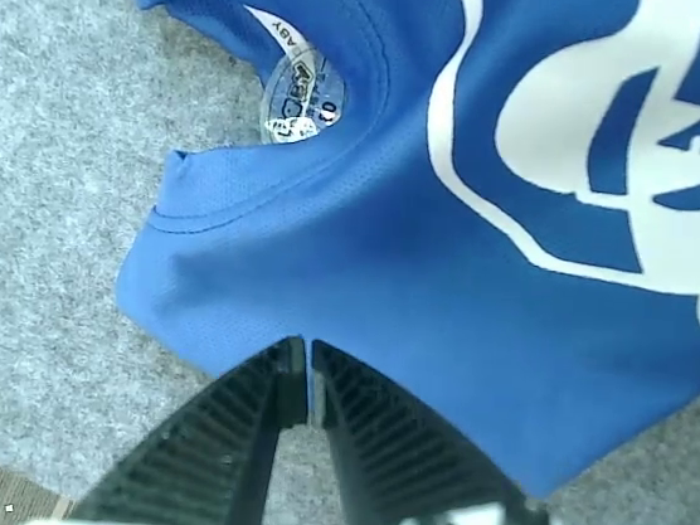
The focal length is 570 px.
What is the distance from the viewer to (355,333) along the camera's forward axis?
0.168 m

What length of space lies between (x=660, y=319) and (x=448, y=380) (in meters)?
0.057

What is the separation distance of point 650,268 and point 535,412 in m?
0.053

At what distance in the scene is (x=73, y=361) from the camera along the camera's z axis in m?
0.219

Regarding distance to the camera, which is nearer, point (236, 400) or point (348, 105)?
point (236, 400)

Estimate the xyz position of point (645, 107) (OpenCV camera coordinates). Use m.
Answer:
(0.062, -0.033, 0.121)

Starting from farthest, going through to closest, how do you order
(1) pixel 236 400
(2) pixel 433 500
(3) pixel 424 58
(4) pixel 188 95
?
(4) pixel 188 95 > (3) pixel 424 58 > (1) pixel 236 400 > (2) pixel 433 500

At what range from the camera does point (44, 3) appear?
18.5cm

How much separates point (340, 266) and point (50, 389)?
143 millimetres

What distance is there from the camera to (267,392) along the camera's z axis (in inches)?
4.39

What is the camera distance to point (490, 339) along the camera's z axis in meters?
0.161

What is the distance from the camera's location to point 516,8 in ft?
0.365

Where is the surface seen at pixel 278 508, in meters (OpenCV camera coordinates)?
(-0.029, 0.098, 0.228)

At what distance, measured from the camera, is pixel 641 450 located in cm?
20.6

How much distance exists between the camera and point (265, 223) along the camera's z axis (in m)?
0.146

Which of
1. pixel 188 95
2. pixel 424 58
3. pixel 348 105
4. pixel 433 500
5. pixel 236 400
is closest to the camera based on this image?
pixel 433 500

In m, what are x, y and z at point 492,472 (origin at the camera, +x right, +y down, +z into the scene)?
(0.022, 0.032, 0.088)

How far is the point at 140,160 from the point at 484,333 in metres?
0.129

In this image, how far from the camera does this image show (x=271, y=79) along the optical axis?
16.8 cm

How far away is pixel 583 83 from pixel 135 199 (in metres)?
0.150

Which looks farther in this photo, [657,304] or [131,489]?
[657,304]

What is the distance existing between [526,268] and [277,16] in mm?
97

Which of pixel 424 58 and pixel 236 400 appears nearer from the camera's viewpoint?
pixel 236 400
